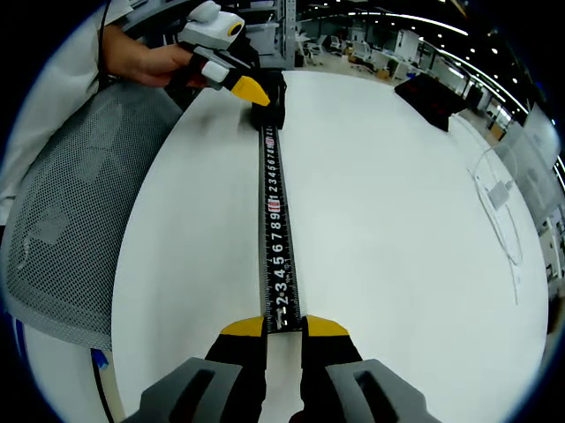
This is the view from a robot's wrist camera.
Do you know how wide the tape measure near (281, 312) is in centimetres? In reality, the tape measure near (281, 312) is 2.6 cm wide.
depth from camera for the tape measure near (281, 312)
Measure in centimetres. Relative to the camera, the tape measure near (281, 312) sits at a depth of 11.1 cm.
